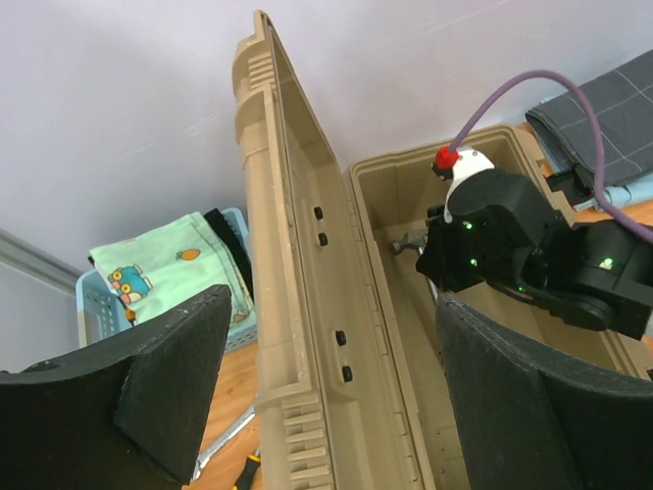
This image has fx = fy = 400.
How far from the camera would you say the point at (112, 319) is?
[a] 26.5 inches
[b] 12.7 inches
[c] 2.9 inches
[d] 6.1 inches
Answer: a
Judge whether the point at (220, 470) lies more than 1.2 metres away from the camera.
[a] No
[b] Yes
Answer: a
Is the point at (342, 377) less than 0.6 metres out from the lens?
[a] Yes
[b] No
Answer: a
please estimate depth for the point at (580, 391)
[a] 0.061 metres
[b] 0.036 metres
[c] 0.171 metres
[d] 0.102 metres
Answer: a
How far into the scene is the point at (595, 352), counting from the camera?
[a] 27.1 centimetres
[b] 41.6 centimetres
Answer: b
